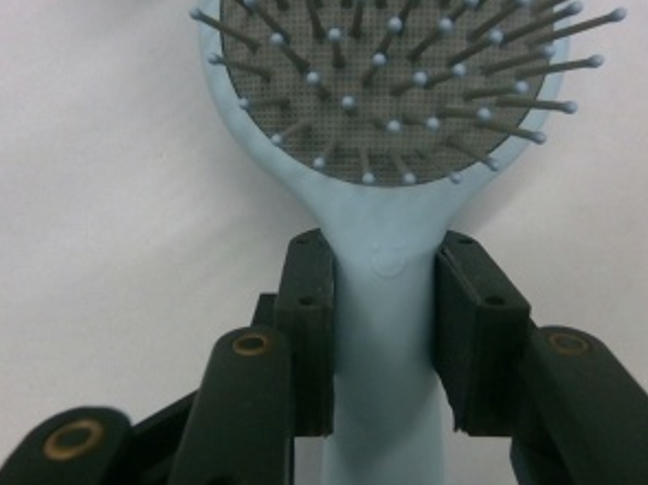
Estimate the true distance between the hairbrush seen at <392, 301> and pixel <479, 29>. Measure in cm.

5.0 cm

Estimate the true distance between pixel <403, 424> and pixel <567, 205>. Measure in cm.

8.3 cm

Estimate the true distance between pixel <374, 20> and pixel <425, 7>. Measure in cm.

0.9 cm

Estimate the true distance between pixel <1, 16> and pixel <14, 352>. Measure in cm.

9.1 cm

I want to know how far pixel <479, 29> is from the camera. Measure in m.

0.078 m

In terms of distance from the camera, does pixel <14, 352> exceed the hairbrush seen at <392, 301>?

yes

